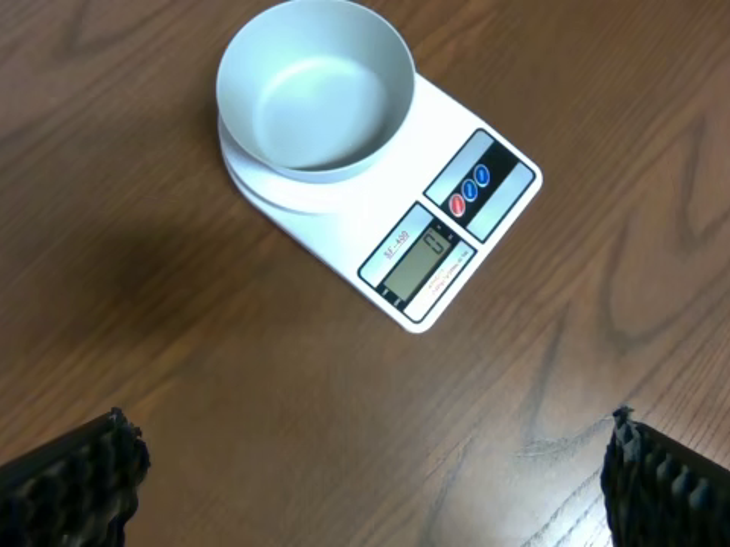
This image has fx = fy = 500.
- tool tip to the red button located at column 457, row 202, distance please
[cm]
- Approximately 27.3 cm
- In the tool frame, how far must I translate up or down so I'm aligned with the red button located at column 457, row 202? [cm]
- 3.7 cm down
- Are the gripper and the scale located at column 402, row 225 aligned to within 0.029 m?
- No
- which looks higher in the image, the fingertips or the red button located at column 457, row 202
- The red button located at column 457, row 202
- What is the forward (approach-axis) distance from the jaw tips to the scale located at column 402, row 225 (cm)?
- Approximately 25.1 cm
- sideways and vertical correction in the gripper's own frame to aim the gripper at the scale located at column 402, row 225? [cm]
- 1.7 cm right, 4.9 cm down
